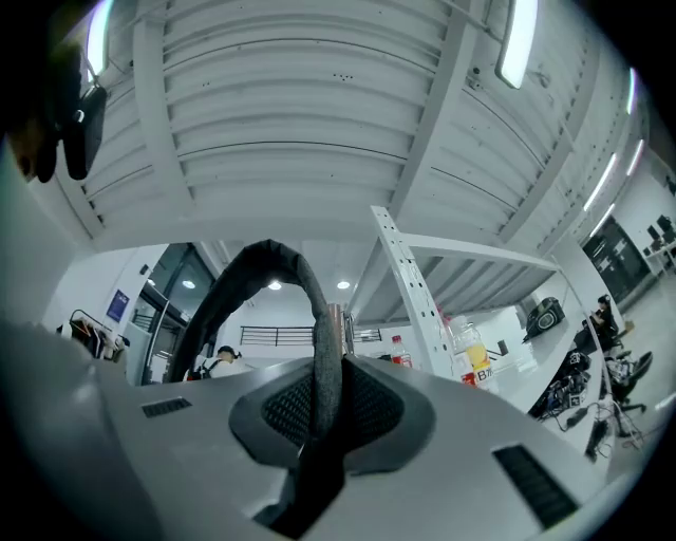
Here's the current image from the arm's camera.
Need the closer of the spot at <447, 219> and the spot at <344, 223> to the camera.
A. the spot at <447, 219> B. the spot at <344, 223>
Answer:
B
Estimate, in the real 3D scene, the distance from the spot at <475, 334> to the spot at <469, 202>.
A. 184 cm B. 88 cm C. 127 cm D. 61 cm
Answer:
A
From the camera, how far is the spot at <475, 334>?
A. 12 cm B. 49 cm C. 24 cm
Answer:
C
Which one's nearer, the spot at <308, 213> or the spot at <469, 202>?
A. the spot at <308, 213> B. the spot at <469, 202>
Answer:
A
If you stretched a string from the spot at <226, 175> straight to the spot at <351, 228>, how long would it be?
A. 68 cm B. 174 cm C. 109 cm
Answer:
C
